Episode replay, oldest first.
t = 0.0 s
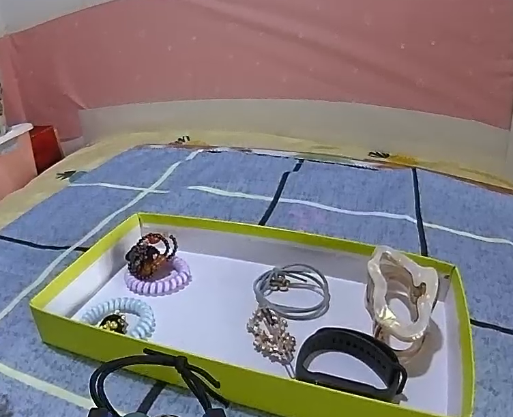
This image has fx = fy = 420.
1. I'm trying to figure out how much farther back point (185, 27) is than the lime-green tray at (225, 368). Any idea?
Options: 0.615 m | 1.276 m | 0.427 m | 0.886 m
1.276 m
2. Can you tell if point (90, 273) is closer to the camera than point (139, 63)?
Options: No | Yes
Yes
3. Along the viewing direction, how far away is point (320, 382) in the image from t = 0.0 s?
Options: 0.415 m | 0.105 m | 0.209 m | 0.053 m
0.209 m
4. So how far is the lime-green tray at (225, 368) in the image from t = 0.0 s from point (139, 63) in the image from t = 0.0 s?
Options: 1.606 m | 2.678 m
1.606 m
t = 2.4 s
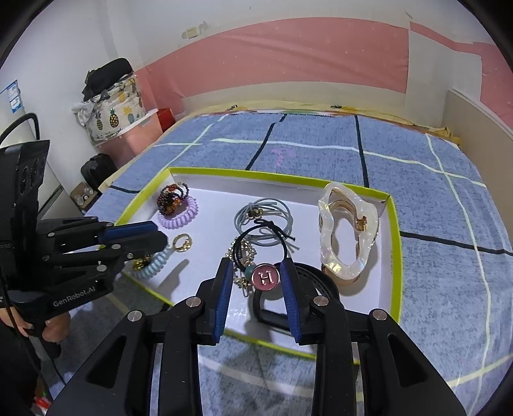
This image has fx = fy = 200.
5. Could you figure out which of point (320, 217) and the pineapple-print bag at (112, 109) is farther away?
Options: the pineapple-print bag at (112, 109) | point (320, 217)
the pineapple-print bag at (112, 109)
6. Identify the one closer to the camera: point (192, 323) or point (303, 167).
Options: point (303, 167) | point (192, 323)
point (192, 323)
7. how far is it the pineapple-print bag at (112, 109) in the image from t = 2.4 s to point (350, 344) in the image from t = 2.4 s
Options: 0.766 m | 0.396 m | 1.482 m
1.482 m
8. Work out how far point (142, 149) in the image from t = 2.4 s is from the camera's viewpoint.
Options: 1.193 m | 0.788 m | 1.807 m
1.193 m
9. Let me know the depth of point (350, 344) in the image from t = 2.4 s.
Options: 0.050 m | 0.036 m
0.050 m
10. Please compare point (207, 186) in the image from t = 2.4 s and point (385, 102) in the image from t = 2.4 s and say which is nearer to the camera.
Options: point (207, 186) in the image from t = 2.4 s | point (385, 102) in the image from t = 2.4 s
point (207, 186) in the image from t = 2.4 s
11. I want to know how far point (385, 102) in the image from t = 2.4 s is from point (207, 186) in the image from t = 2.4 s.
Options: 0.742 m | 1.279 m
1.279 m
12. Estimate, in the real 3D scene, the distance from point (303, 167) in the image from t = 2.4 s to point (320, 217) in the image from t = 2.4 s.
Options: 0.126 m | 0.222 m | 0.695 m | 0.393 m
0.126 m
